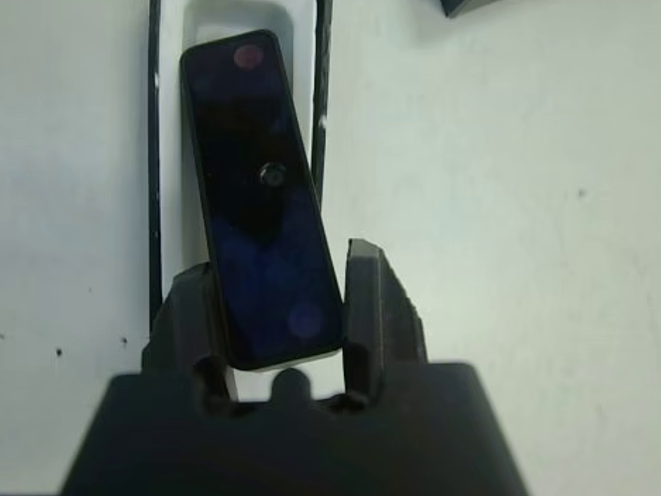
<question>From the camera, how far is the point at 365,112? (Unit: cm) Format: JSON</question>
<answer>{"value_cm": 15.4}</answer>
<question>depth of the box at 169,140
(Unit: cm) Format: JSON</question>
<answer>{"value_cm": 11.7}</answer>
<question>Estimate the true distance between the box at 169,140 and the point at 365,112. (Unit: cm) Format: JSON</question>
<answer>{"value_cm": 7.1}</answer>
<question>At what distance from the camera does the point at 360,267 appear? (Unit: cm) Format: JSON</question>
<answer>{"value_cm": 9.7}</answer>
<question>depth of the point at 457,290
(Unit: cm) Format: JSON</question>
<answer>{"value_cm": 17.0}</answer>
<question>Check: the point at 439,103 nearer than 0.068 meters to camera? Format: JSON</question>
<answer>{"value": false}</answer>
